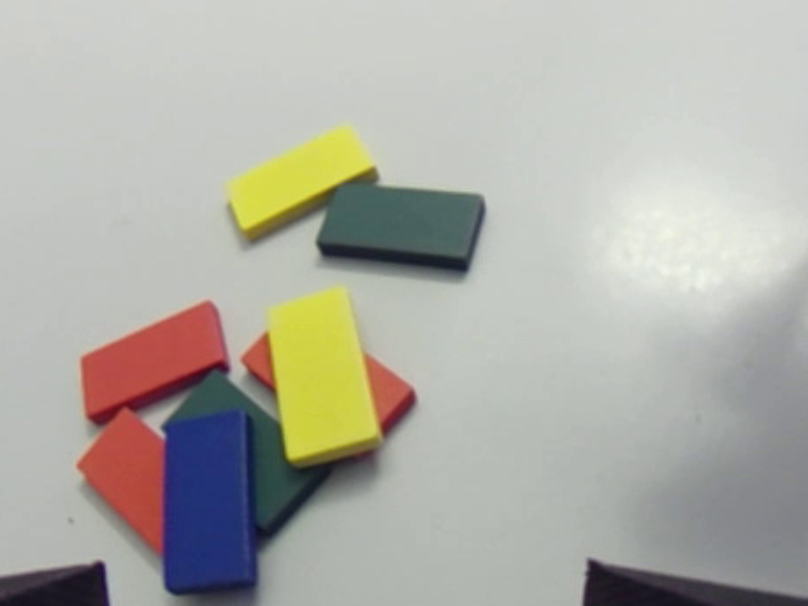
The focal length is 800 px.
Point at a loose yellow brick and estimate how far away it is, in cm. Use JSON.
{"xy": [301, 178], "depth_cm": 22.4}
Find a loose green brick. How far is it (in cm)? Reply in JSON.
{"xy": [401, 227], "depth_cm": 20.5}
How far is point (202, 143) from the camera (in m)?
0.253
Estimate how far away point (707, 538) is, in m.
0.152
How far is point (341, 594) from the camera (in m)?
0.170
